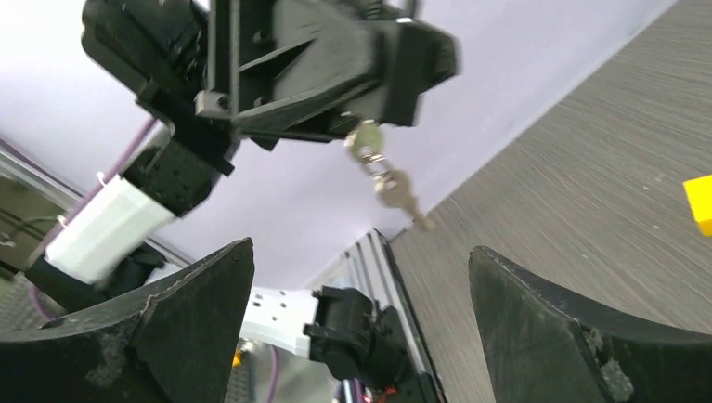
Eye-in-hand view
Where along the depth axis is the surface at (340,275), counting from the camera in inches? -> Maybe 30 inches.
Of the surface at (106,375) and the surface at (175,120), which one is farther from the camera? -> My answer is the surface at (175,120).
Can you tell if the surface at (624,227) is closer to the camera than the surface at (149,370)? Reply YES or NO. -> NO.
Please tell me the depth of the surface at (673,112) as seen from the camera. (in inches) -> 19 inches or so.
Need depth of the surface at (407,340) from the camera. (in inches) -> Its depth is about 21 inches.
